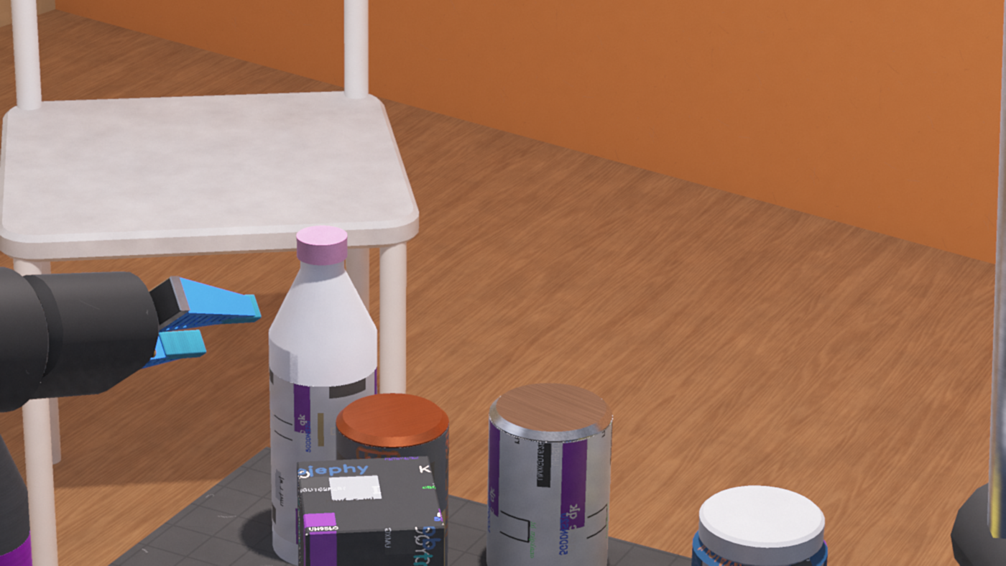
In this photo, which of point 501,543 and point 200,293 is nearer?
point 200,293

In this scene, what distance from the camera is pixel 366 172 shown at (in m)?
2.888

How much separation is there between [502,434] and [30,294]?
0.491 m

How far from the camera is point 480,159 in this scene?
4.219 meters

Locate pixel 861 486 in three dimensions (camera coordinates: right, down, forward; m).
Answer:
(0.437, 0.248, 3.221)

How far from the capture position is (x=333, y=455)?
158.9cm

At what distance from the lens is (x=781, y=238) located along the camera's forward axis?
12.933ft

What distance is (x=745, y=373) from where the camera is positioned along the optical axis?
3.510 meters

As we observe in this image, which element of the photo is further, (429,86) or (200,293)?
(429,86)

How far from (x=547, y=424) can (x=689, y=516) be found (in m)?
1.606

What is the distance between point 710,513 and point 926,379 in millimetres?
2131

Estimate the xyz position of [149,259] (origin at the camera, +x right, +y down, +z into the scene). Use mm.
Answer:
(-511, -34, 3825)

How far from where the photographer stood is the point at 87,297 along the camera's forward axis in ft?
3.747

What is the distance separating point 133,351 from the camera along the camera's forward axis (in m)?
1.158

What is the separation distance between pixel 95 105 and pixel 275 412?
1.538 meters

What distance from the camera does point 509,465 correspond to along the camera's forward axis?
156.7 centimetres
